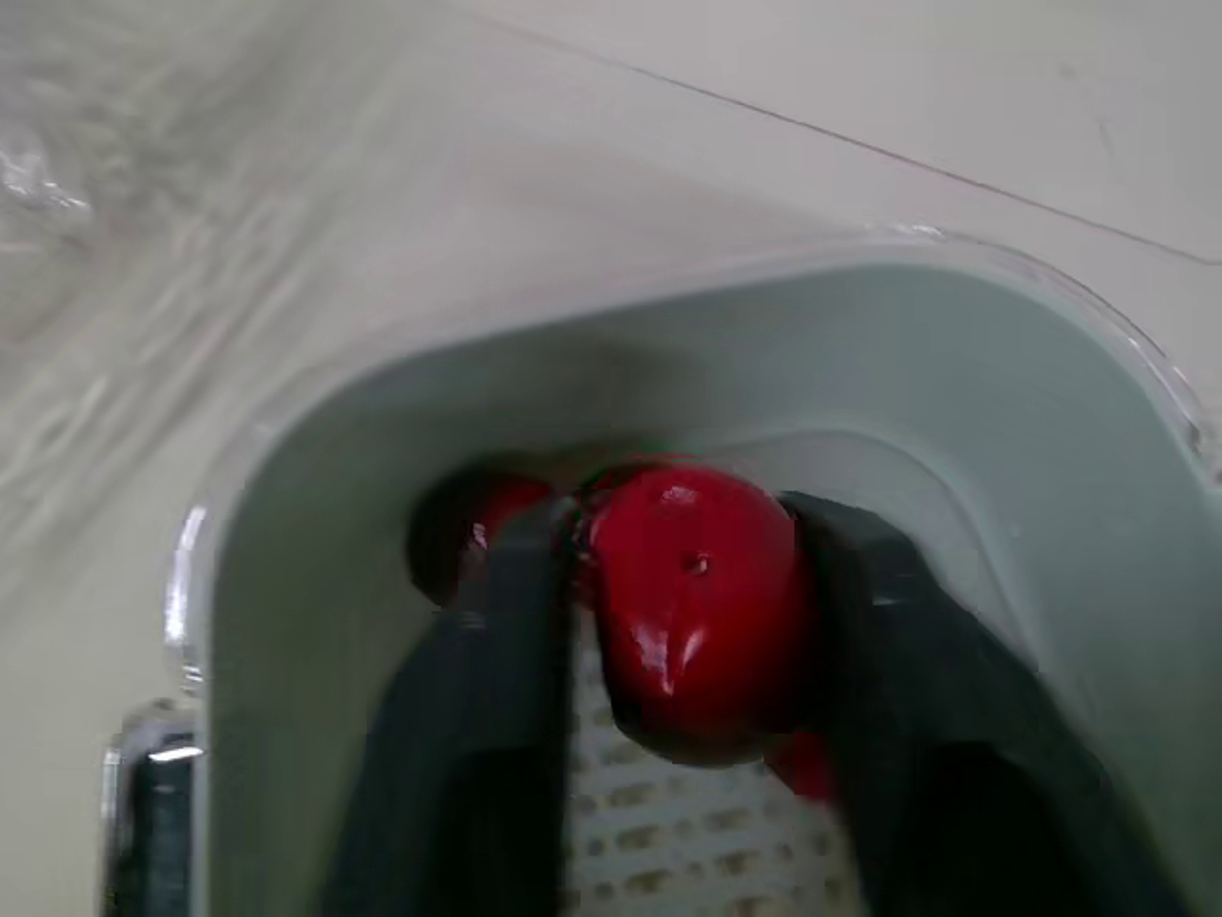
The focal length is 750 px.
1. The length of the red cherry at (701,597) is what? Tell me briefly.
About 1.3 inches, I think.
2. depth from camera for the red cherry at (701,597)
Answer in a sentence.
It's 2.9 inches away.
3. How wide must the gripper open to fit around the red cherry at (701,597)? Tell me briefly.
The red cherry at (701,597): about 0.9 inches.
